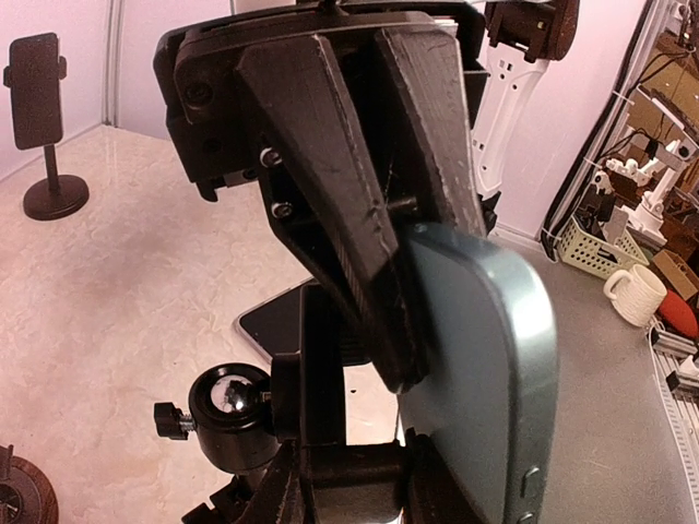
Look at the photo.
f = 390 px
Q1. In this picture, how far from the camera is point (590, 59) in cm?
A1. 53.8 centimeters

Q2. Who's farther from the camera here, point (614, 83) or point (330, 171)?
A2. point (614, 83)

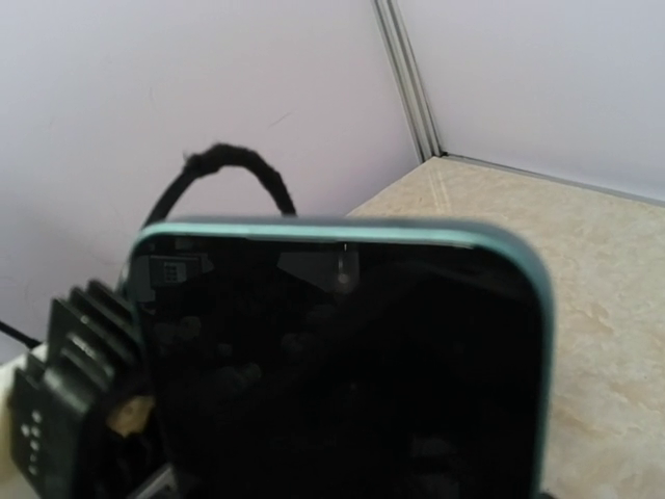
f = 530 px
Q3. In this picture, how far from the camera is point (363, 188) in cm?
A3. 91.8 centimeters

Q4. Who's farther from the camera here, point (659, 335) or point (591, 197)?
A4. point (591, 197)

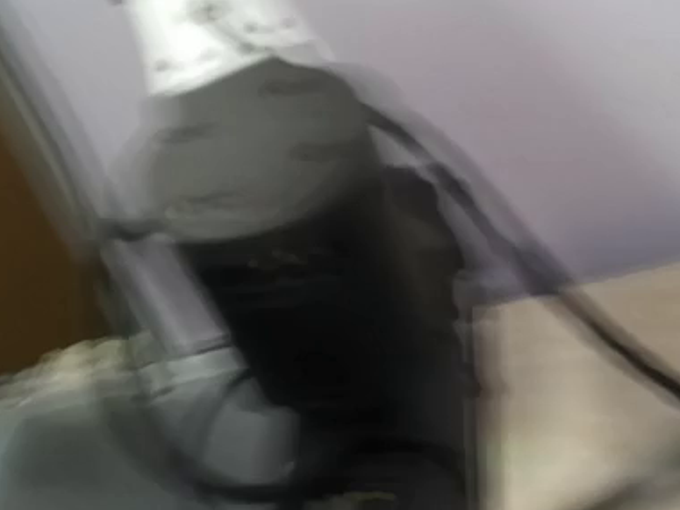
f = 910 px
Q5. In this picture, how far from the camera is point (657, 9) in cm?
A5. 63.8 centimeters

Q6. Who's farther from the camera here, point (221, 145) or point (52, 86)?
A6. point (52, 86)

